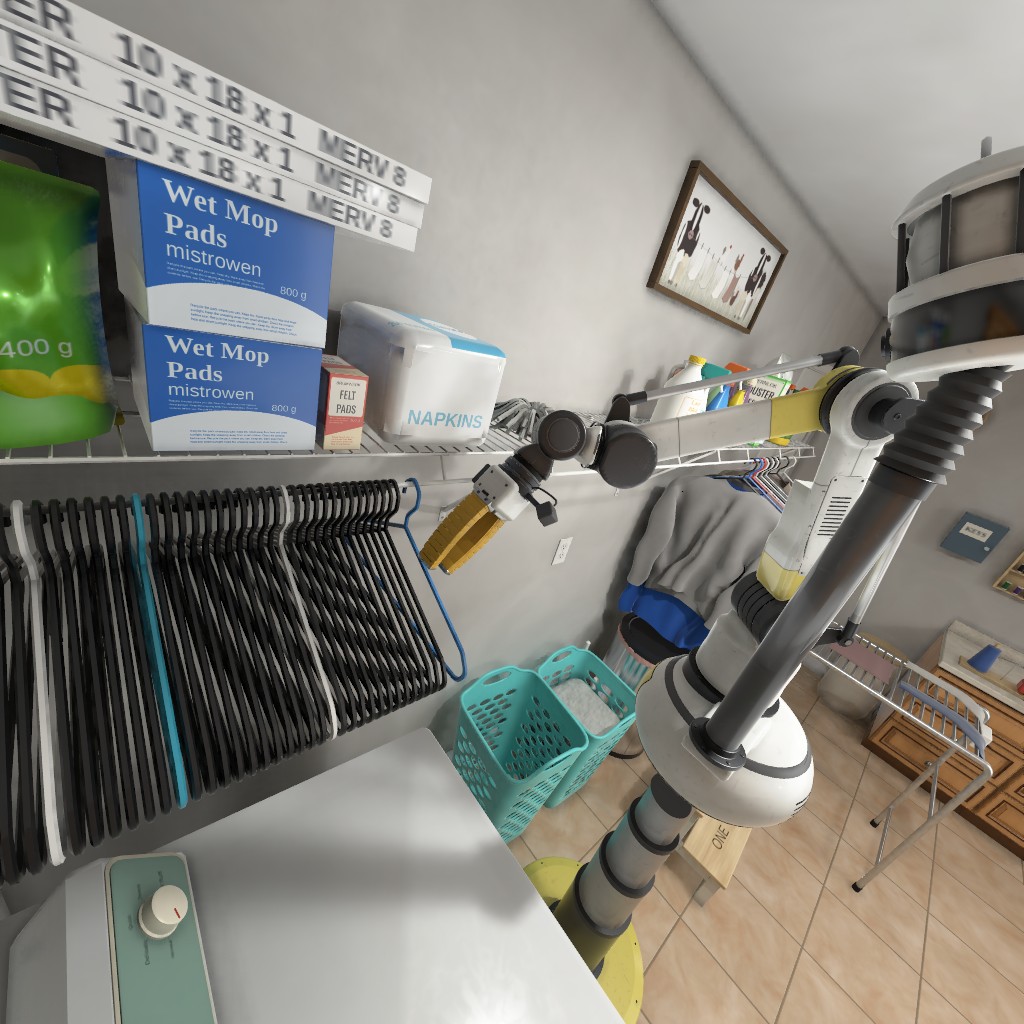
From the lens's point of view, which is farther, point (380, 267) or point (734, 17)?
point (734, 17)

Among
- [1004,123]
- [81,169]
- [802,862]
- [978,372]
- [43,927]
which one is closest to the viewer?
[978,372]

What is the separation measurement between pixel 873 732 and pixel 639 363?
2.886 meters

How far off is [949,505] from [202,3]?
387.6 centimetres

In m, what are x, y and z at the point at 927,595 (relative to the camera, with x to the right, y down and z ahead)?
(2.731, 0.549, 2.865)

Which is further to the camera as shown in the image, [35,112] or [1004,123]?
[1004,123]

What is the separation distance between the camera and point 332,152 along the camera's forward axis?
16.24 inches

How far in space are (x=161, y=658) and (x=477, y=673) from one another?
1.375 meters

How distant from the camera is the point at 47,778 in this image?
0.340m

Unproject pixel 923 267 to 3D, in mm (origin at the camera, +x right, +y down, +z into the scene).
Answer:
(428, -255, 454)

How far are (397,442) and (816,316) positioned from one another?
2406 millimetres

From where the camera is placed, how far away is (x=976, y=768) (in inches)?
92.40

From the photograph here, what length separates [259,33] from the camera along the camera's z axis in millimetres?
538

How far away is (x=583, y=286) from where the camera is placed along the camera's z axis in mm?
1077

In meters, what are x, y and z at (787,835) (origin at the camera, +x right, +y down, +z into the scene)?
(1.316, 1.545, 2.082)

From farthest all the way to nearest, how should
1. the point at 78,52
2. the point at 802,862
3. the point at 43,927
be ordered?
the point at 802,862, the point at 43,927, the point at 78,52

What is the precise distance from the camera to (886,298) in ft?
7.958

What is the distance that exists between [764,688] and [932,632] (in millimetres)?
3333

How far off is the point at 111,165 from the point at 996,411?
3.889 m

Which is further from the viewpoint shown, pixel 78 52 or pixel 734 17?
pixel 734 17

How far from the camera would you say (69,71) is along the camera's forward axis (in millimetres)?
299

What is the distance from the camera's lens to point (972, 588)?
2711mm

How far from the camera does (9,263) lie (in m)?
0.332
